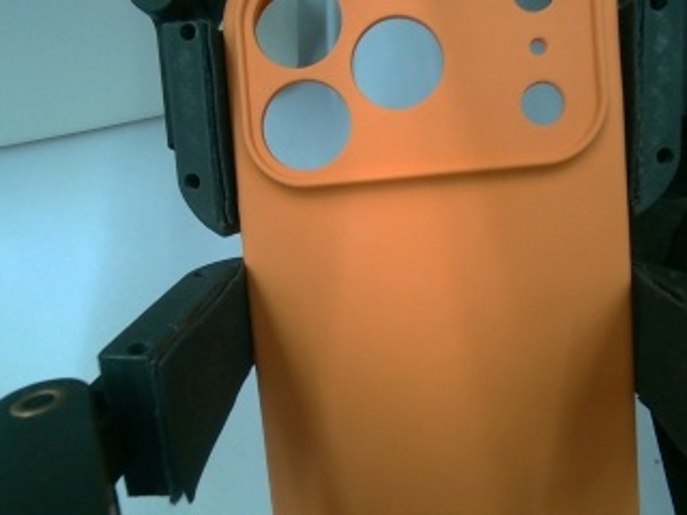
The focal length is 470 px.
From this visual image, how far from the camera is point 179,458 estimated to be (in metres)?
0.064

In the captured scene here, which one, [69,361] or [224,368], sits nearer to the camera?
[224,368]

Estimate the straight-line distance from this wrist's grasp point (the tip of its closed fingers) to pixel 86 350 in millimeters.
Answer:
187

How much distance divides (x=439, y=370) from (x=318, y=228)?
0.113ft

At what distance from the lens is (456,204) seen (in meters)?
0.081

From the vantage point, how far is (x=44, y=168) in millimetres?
280

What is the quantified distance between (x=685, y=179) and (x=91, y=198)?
0.463 meters

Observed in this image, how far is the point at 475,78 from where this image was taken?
85 mm

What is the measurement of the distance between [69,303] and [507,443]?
0.230 metres

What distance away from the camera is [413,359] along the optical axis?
0.084m

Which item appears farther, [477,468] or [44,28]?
[44,28]

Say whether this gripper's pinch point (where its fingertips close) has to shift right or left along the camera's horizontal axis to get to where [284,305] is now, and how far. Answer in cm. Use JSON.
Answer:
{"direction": "left", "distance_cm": 3.0}

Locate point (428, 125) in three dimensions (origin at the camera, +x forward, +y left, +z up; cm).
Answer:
(8.4, -1.6, 2.4)

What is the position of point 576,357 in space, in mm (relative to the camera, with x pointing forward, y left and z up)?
(80, -42, -18)

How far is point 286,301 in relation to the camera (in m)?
0.087

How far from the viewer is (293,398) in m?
0.088

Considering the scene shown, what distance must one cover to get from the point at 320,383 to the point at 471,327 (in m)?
0.029

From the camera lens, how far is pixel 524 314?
8.1 centimetres

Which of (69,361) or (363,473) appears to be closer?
(363,473)

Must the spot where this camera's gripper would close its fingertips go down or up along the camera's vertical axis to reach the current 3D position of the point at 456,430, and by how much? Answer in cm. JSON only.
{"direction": "down", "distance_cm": 2.4}

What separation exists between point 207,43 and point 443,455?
9.0cm

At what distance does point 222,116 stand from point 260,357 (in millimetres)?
48

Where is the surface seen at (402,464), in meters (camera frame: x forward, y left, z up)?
(0.086, -0.011, -0.038)

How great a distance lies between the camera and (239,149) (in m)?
0.094

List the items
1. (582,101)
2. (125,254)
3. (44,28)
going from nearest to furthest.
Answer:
(582,101)
(44,28)
(125,254)

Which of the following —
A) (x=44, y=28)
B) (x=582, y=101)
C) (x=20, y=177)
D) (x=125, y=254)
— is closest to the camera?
(x=582, y=101)

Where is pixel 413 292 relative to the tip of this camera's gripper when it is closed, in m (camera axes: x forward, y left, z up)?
(-0.029, 0.007, 0.001)
